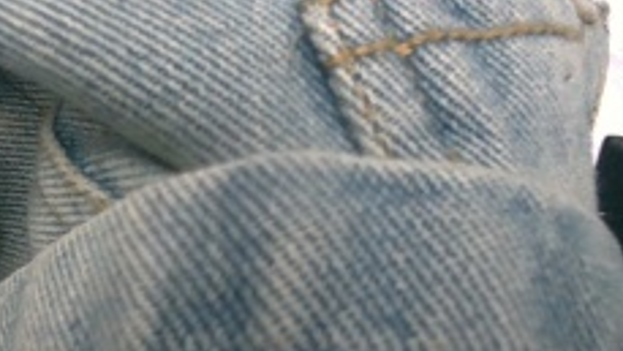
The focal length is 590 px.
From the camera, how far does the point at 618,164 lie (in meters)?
0.090

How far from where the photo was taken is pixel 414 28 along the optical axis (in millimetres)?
55

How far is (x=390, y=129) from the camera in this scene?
51 mm

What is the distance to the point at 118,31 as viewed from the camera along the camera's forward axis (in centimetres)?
5.3

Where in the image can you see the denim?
[278,254]

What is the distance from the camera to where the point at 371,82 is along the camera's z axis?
2.03 inches
